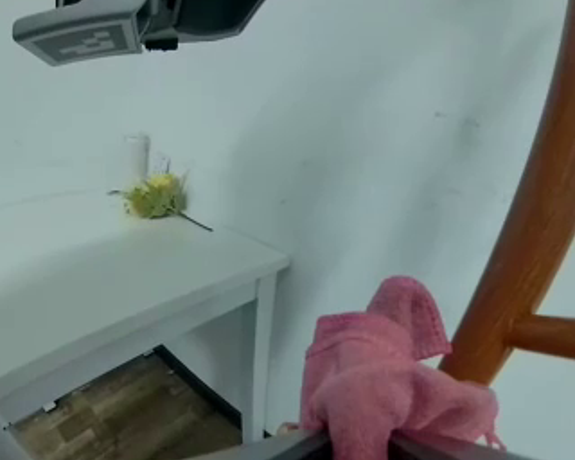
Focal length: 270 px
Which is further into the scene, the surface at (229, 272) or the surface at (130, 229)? surface at (130, 229)
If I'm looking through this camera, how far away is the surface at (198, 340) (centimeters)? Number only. 82.7
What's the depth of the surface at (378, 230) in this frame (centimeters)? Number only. 42.2
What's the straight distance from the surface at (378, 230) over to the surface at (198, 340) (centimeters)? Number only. 68.7
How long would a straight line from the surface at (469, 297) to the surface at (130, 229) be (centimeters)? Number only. 67.5
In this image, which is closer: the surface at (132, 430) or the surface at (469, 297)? surface at (469, 297)
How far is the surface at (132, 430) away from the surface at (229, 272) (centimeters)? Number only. 78.1
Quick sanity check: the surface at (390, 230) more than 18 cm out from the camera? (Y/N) Y
